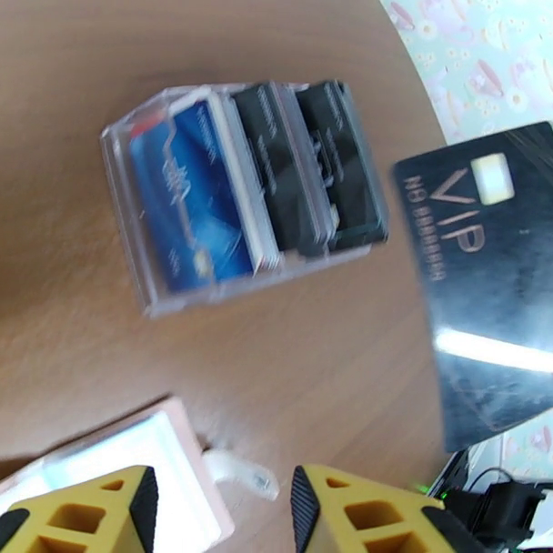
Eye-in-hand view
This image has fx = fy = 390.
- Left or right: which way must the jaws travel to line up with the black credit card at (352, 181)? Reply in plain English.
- To center on the black credit card at (352, 181), the arm must translate right.
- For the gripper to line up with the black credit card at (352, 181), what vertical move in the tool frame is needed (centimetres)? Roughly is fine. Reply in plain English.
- The end-effector-frame vertical offset from the gripper line to the black credit card at (352, 181) comes out to 5 cm up.
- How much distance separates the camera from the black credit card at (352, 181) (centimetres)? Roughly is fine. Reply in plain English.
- The black credit card at (352, 181) lies at roughly 19 cm from the camera.
